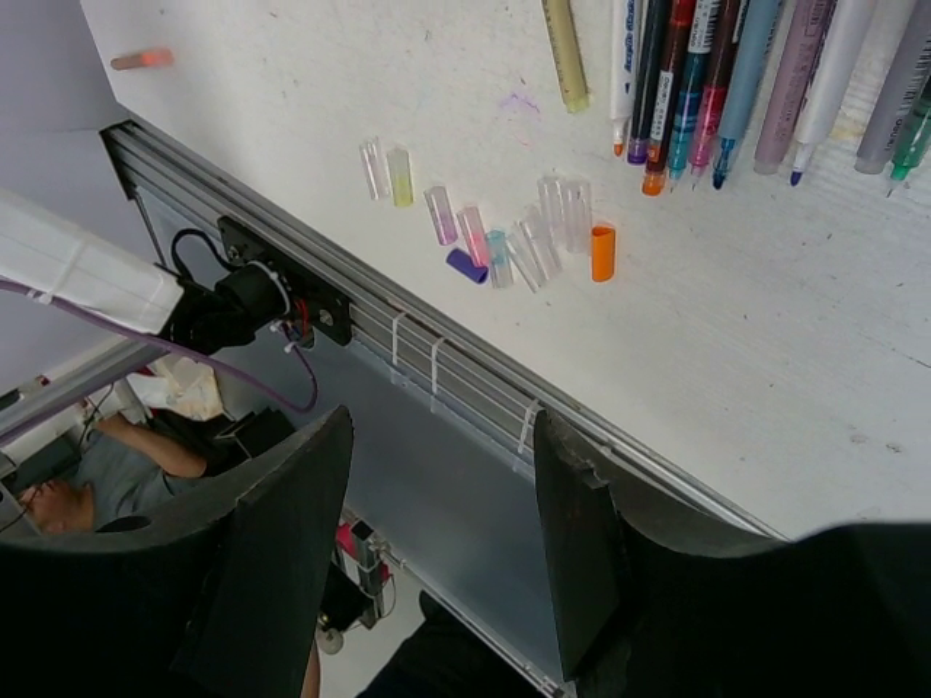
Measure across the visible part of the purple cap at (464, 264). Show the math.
Real size ~ 3.3 cm
Edge pixels: (450, 253), (486, 280)
Apparent size = sqrt((486 - 450)**2 + (280 - 253)**2) = 45 px
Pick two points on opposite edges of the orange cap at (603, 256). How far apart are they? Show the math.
Real size ~ 3.1 cm
Edge pixels: (603, 226), (603, 279)
Apparent size = 279 - 226 = 53 px
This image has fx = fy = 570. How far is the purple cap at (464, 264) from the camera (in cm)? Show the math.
Depth = focal length * real size / apparent size = 570 * 3.3 / 45 = 41.8 cm
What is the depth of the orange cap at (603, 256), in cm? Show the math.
Depth = focal length * real size / apparent size = 570 * 3.1 / 53 = 33.3 cm
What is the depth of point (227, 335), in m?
0.549
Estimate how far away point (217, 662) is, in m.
0.072
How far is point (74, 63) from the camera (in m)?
0.630
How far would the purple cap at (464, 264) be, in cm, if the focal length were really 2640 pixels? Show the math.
Depth = focal length * real size / apparent size = 2640 * 3.3 / 45 = 193.6 cm
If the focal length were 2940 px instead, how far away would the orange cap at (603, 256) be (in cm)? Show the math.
Depth = focal length * real size / apparent size = 2940 * 3.1 / 53 = 172.0 cm
